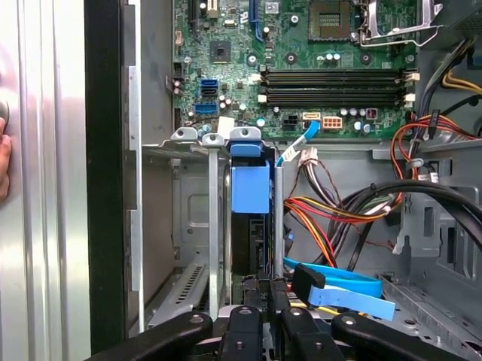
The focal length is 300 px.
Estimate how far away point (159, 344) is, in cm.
9.3
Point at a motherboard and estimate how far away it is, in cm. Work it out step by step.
Pixel: (273, 65)
Endpoints: (173, 69), (412, 69)
Span in pixels = 412 - 173 = 239 px
Physical span ≈ 23.9 cm
Distance from the camera = focal length · physical span / span in pixels = 300 · 23.9 / 239 = 30.0 cm
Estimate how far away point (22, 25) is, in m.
0.33
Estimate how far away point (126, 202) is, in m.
0.16
